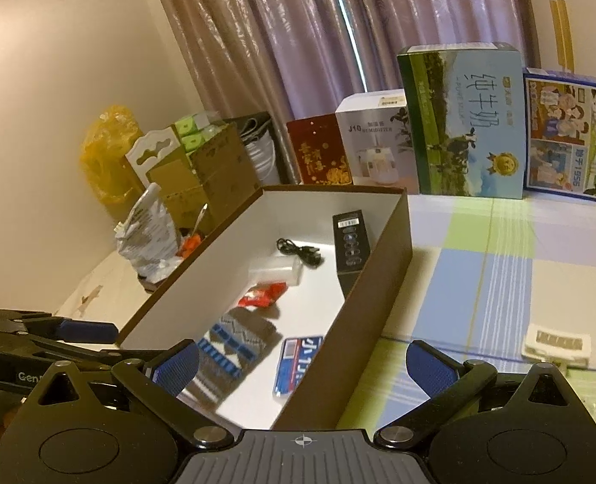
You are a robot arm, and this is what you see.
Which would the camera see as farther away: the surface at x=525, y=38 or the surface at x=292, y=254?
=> surface at x=525, y=38
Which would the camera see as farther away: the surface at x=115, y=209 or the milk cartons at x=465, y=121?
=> surface at x=115, y=209
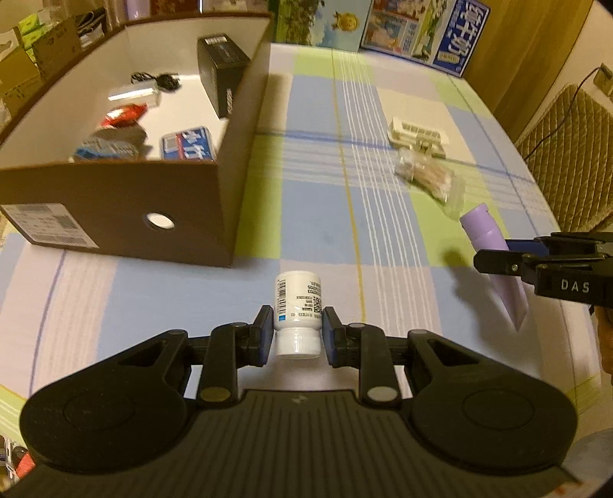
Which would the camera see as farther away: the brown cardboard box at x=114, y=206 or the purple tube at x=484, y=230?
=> purple tube
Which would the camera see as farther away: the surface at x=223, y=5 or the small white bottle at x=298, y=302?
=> surface at x=223, y=5
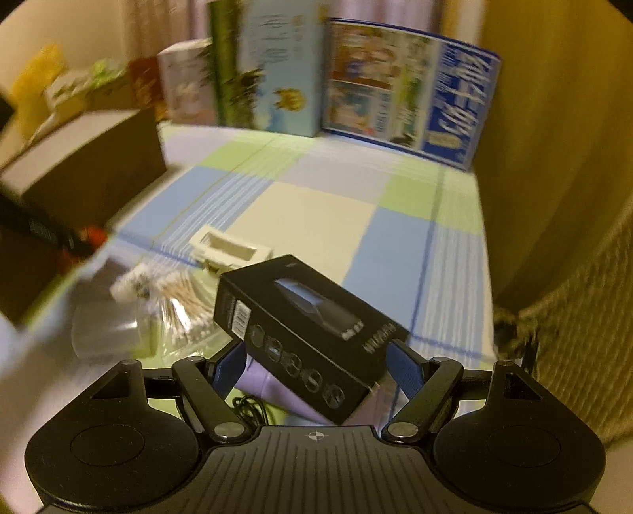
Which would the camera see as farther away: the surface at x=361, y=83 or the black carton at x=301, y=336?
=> surface at x=361, y=83
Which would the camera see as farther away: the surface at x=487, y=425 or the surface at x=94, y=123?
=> surface at x=94, y=123
